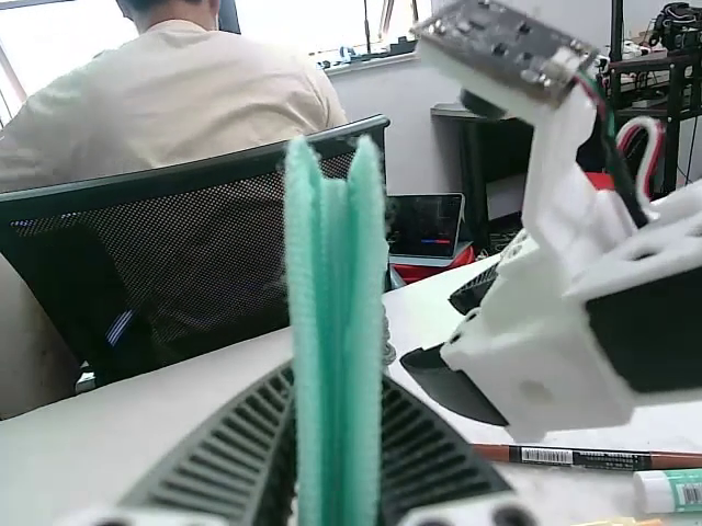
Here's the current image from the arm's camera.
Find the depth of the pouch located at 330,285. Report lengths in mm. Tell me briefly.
The estimated depth of the pouch located at 330,285 from the camera is 99 millimeters.

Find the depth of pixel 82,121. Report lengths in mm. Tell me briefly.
The estimated depth of pixel 82,121 from the camera is 606 millimeters.

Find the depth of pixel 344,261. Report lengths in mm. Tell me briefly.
The estimated depth of pixel 344,261 from the camera is 99 millimeters.

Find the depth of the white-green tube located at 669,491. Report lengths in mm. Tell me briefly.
The estimated depth of the white-green tube located at 669,491 from the camera is 225 millimeters.

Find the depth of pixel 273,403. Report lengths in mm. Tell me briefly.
The estimated depth of pixel 273,403 from the camera is 106 millimeters.

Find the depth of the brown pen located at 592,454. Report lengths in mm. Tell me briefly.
The estimated depth of the brown pen located at 592,454 from the camera is 273 millimeters.

